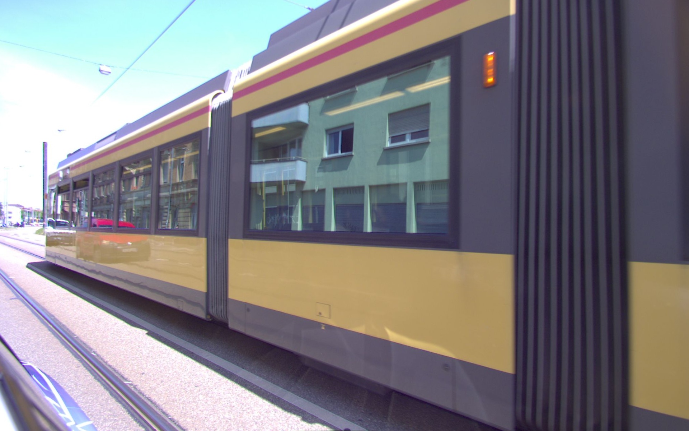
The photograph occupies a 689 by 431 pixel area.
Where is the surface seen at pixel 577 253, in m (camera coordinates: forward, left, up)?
(1.75, -1.16, -0.18)

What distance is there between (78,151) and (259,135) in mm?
9215

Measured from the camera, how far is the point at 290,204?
3.22 m

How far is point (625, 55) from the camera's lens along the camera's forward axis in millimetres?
1651

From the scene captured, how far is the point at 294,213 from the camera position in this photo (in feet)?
10.3

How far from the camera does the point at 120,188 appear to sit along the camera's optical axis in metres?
12.4

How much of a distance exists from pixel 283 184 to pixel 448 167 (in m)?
1.57

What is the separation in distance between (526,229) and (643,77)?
81 cm

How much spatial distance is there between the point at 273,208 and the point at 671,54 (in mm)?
2811

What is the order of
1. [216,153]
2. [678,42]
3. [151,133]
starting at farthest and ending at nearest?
[151,133] > [216,153] > [678,42]

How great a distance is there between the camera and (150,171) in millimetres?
5528

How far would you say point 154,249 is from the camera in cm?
523

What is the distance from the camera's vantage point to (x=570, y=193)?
1.80m

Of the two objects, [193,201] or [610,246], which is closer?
[610,246]

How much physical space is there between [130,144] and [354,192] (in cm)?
435

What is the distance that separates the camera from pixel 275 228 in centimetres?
332

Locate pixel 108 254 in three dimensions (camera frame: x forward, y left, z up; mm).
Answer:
(6719, 4323, -733)

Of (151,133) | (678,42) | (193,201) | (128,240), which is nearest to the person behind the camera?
(678,42)

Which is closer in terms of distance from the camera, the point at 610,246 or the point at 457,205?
the point at 610,246

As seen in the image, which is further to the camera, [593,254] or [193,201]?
[193,201]

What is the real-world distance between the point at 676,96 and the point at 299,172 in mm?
2537

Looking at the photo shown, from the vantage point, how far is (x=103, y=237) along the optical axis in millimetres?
6991

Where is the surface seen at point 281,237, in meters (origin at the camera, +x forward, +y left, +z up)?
(3.25, 0.52, -0.21)
